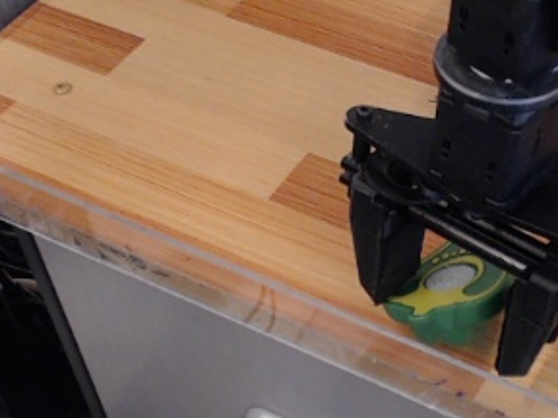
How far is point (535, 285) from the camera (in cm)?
36.0
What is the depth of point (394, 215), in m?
0.394
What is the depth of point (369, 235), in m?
0.394
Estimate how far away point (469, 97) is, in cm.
32.9
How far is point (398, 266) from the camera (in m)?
0.417
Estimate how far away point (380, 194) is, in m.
0.385
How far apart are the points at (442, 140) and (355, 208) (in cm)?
5.0
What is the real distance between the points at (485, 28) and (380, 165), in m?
0.079
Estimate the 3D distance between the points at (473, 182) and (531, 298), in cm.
4.1
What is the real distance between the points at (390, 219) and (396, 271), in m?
0.032
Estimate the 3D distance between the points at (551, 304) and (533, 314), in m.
0.009
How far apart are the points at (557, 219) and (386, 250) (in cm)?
7.0
